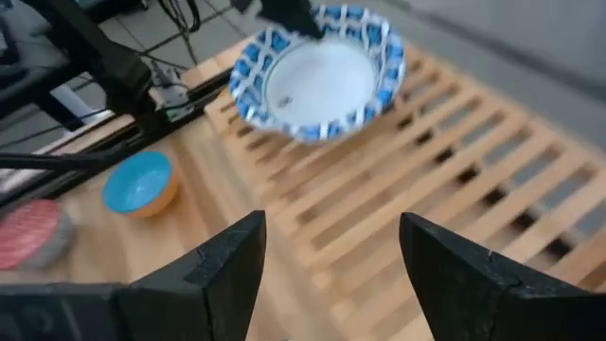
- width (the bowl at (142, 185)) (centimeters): 11.6
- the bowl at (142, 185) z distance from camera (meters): 0.548
